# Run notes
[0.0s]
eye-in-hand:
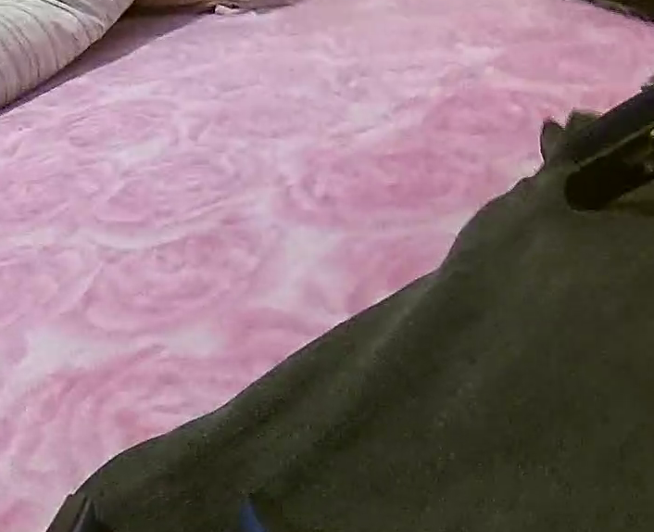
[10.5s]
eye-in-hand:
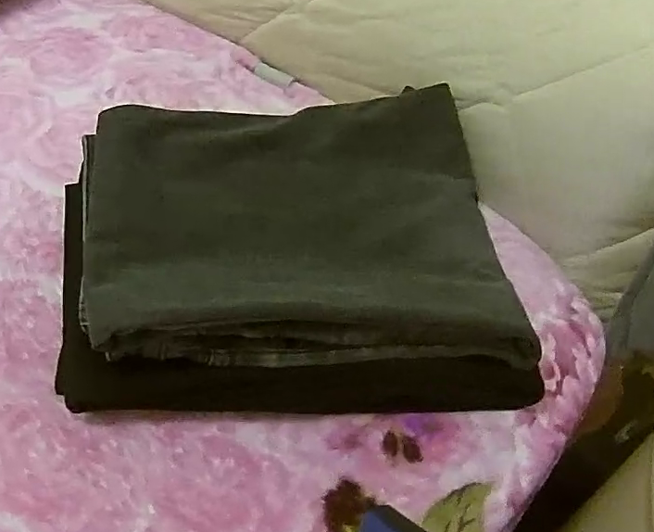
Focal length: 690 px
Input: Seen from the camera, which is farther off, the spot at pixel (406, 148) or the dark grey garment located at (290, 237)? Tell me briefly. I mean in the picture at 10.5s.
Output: The spot at pixel (406, 148) is the more distant one.
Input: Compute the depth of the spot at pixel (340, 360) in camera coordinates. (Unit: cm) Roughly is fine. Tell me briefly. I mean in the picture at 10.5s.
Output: 43cm or so.
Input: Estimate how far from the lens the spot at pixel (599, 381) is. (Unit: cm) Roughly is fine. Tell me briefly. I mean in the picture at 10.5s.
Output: 54cm.
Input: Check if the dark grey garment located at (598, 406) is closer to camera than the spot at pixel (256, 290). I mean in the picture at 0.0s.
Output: yes
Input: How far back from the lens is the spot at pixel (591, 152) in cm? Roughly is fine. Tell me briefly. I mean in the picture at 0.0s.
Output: The spot at pixel (591, 152) sits about 26cm away.
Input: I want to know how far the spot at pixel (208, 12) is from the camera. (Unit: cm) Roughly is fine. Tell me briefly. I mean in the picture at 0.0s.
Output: 89cm, roughly.
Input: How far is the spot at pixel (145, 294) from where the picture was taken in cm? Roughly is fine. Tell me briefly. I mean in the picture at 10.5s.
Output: The depth is 40cm.
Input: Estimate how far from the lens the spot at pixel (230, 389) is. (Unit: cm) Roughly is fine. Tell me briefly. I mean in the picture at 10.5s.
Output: Depth: 42cm.
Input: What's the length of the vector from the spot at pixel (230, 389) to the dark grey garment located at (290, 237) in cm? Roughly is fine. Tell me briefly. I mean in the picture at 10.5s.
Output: I get 11cm.
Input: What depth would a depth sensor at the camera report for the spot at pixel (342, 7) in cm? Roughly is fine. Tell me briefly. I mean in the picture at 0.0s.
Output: I'd say 81cm.
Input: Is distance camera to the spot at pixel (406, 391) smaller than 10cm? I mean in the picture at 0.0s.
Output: no
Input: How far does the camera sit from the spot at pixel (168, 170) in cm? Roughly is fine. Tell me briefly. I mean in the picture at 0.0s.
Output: The depth is 46cm.
